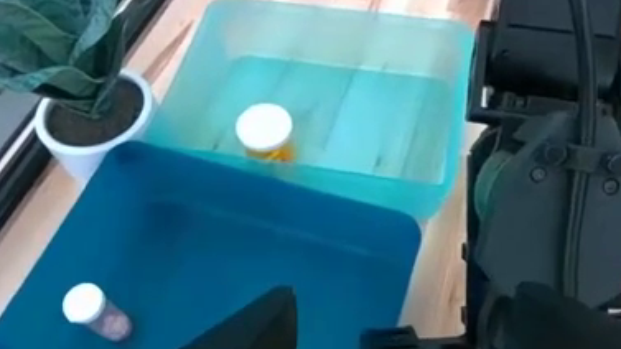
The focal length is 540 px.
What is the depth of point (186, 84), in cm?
49.3
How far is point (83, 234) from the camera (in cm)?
41.8
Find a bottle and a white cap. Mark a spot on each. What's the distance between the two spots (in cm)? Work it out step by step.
Bottle: at (91, 310), depth ~ 36.4 cm
White cap: at (262, 124), depth ~ 44.4 cm
Gap across the image ~ 17.5 cm
Depth gap = 44.4 - 36.4 = 8.0 cm
Straight-line distance = sqrt(gap across the image**2 + depth gap**2) = sqrt(17.5**2 + 8.0**2) = 19.2 cm
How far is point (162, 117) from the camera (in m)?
0.460
